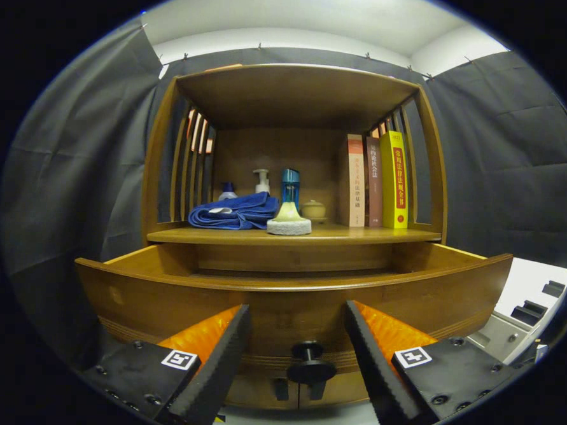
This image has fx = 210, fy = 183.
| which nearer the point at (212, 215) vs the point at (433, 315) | point at (433, 315) |
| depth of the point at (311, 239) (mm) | 318 |
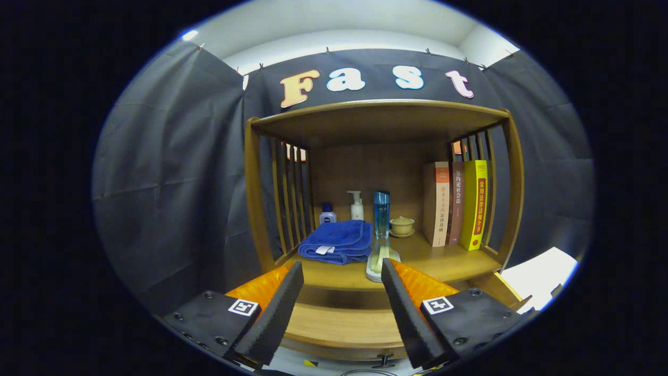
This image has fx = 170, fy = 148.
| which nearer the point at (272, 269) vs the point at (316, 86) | point at (272, 269) |
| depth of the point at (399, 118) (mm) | 355 |
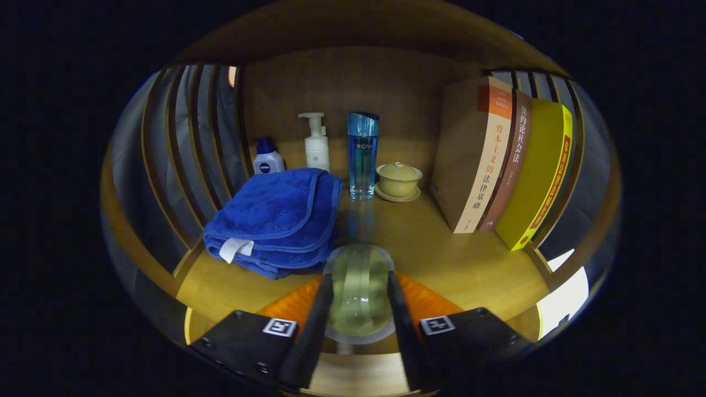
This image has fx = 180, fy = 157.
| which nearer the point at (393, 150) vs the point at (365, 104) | point at (365, 104) |
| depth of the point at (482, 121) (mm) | 163 |
